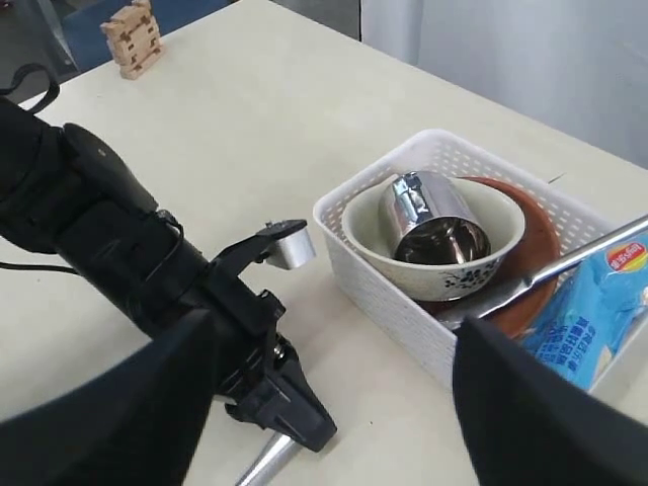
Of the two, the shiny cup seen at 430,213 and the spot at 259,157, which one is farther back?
The spot at 259,157.

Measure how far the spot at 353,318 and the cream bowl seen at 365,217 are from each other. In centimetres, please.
About 9.0 cm.

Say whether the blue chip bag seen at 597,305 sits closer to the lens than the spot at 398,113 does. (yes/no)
Yes.

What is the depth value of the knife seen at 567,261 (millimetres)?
About 344 mm.

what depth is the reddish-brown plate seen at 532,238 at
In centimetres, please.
About 36.9 cm.

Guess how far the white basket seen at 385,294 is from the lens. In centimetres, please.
About 34.9 cm.

